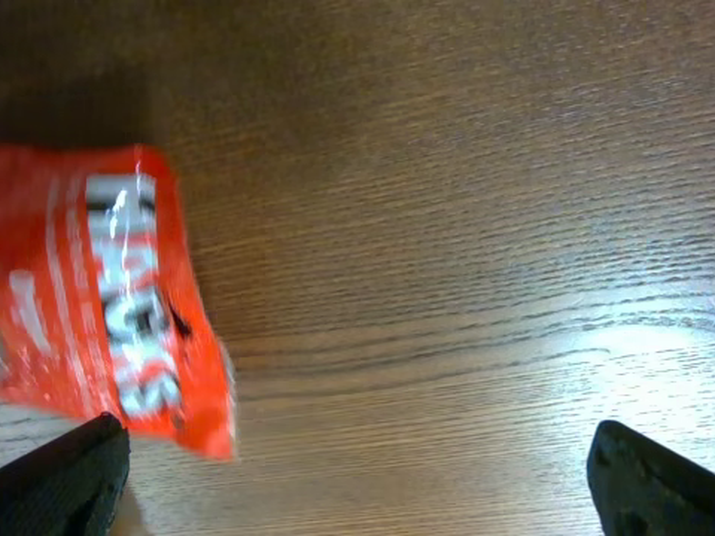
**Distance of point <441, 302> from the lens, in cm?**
17.8 centimeters or so.

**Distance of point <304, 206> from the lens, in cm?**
17.0 centimeters or so.

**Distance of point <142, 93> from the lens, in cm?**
16.1 centimeters or so.

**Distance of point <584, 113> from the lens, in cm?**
15.3 centimeters or so.

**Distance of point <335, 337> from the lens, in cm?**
18.6 centimeters or so.

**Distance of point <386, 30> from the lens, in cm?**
15.0 centimeters or so.

